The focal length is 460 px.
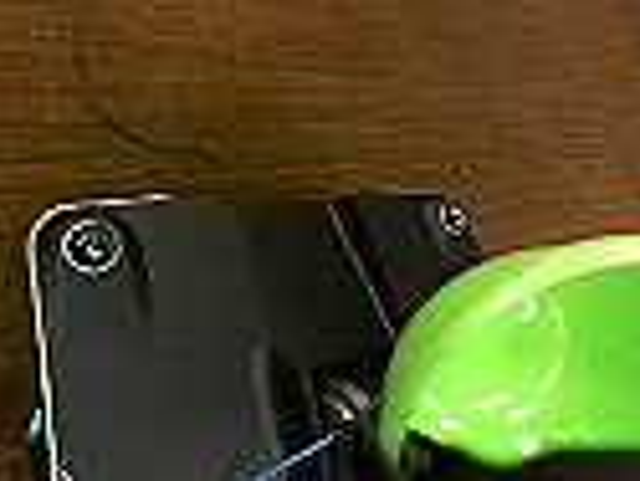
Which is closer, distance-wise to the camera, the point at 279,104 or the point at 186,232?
the point at 186,232

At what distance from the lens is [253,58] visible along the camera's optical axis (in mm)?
896

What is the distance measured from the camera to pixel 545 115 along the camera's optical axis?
117.8 cm

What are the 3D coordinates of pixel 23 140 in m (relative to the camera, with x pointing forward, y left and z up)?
(0.623, 0.410, 0.138)

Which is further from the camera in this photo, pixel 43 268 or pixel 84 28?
pixel 84 28

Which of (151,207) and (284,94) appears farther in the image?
(284,94)

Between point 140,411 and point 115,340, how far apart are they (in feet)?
0.233

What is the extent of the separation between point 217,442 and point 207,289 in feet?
0.505

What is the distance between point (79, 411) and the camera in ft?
1.313

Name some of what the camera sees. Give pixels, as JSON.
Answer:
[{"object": "green bowl", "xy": [586, 360]}]

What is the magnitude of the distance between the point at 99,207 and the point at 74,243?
5.1 centimetres

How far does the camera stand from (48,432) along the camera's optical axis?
38.6 centimetres

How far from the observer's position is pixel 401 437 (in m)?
0.138

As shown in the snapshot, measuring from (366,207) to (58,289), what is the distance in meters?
0.423

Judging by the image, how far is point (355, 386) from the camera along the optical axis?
1.471 feet

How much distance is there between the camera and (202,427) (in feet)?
1.435

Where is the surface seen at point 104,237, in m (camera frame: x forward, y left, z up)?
(0.457, 0.216, 0.003)

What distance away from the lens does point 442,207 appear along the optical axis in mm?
773
